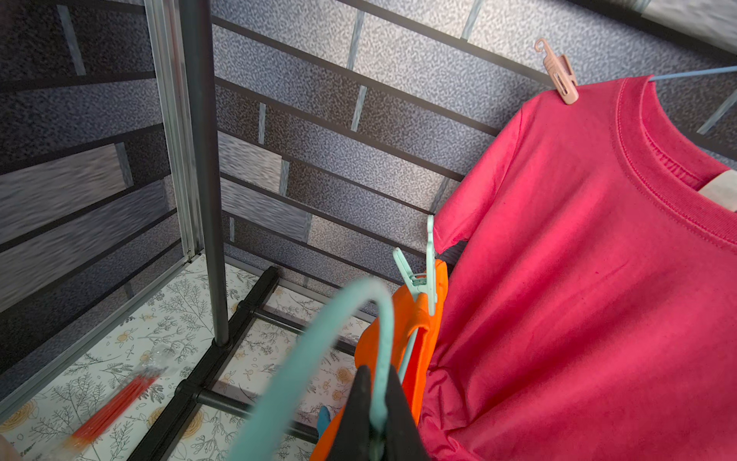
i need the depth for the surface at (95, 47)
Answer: 34.9 cm
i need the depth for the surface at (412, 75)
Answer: 39.7 cm
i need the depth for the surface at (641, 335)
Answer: 25.5 cm
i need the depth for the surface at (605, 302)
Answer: 28.4 cm
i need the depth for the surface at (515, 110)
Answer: 39.6 cm
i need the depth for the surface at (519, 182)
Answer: 34.3 cm
